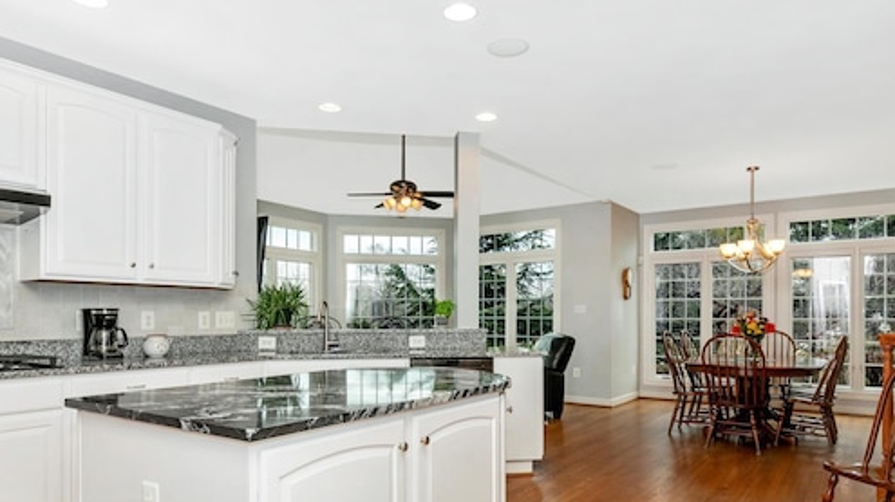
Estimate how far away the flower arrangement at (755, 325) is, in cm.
555.3
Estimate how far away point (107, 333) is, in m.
3.498
